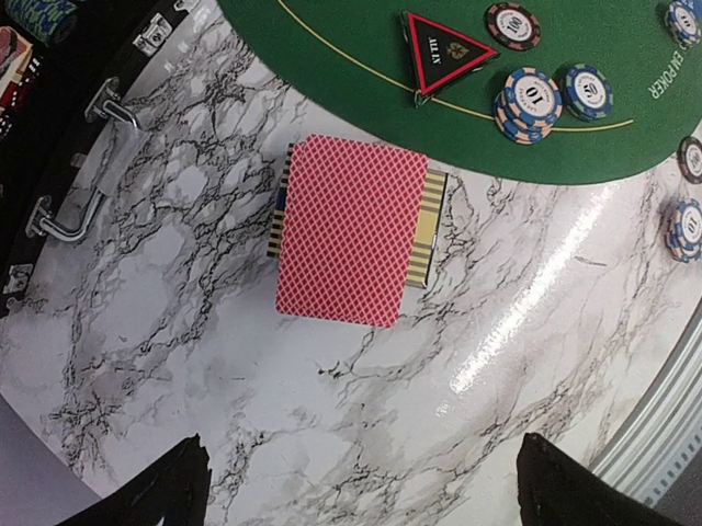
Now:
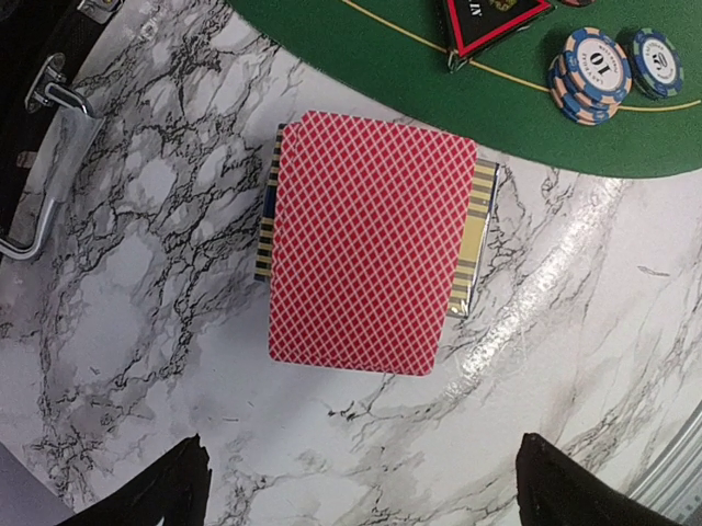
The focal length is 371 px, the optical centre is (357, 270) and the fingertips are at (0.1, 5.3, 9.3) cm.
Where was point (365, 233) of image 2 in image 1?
[348, 220]
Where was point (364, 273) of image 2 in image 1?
[350, 253]
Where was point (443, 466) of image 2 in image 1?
[414, 424]
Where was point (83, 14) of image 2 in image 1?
[136, 48]
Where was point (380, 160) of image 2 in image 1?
[359, 169]
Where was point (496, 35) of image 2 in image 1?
[452, 77]
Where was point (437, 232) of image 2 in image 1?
[398, 219]
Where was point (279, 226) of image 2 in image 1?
[287, 213]
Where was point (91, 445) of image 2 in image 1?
[109, 409]
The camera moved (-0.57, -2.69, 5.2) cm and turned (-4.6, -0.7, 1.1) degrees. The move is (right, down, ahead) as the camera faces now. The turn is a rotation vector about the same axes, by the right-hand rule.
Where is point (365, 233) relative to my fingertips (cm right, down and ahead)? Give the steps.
Same point in image 1: (348, 220)
Lens distortion: small
With the camera's turn undone = (348, 220) rotated by (4.6, 0.7, -1.1) degrees = (351, 189)
Parallax in y = 189 - 233 = -44 px
Pixels from centre = 189 - 270 = -81 px
Depth = (focal length * move down - pixels from centre * move ahead) / parallax = (371 * (-2.69) - (-81) * 5.2) / (-44) = (-997.99 - (-421.2)) / (-44) = -576.79 / (-44) = 13.1 cm
Right of the camera = (x - centre x) * depth / focal length = (365 - 357) * 13.1 / 371 = 0.3 cm
Down from the camera = (y - centre y) * depth / focal length = (233 - 270) * 13.1 / 371 = -1.3 cm
Offset = (right, down, depth) - fingertips = (0.3, -1.3, 13.1) - (0.1, 5.3, 9.3) = (0.2, -6.6, 3.8) cm
Would closing now pinch that exact spot? no
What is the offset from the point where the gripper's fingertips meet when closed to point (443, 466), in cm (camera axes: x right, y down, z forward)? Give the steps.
Same point in image 1: (414, 424)
Lens distortion: too large to triangulate
Estimated depth: about 18.3 cm
Right of the camera: about 4.8 cm
Down from the camera: about 10.9 cm
Offset = (right, down, depth) - fingertips = (4.8, 10.9, 18.3) - (0.1, 5.3, 9.3) = (4.7, 5.6, 9.0) cm
Would closing now pinch that exact spot? no
